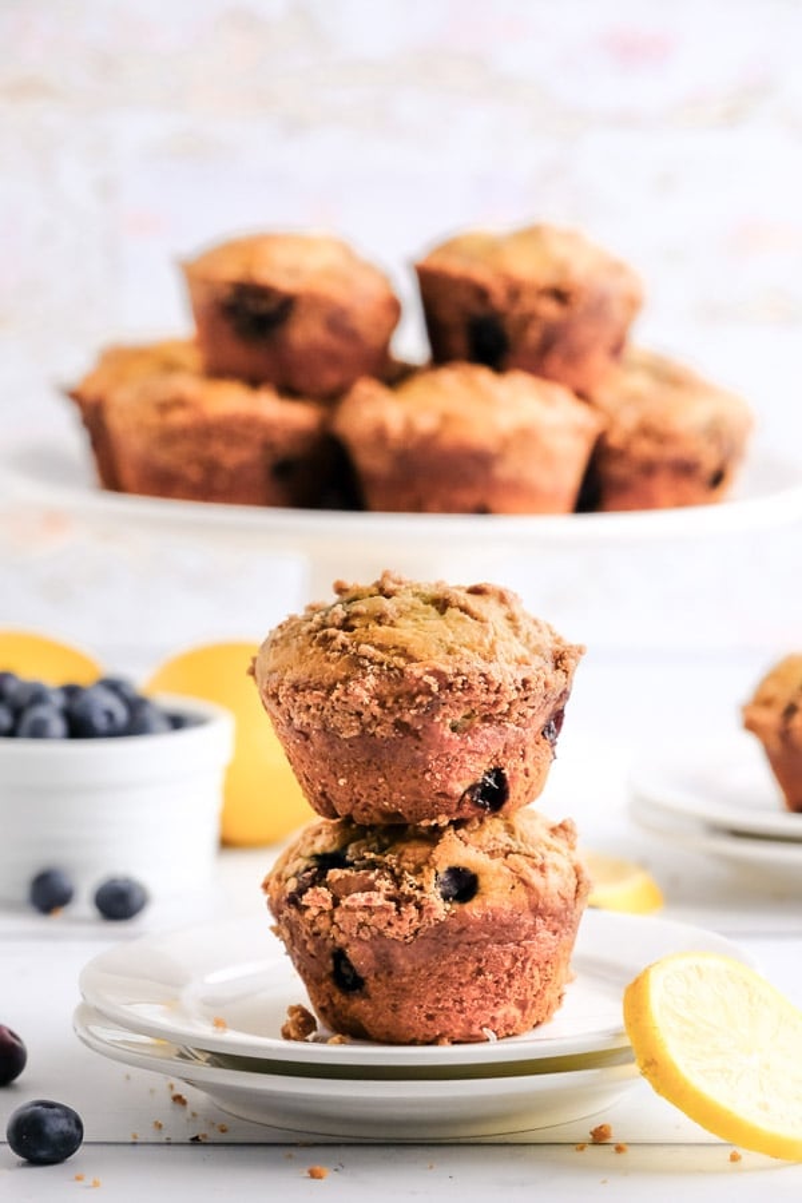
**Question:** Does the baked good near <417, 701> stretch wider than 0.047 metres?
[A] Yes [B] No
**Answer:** A

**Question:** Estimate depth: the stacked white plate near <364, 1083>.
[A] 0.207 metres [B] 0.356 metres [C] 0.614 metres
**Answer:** C

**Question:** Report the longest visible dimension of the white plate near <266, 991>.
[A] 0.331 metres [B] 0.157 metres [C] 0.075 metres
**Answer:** B

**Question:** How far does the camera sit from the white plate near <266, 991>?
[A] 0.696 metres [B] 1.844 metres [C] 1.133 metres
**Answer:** A

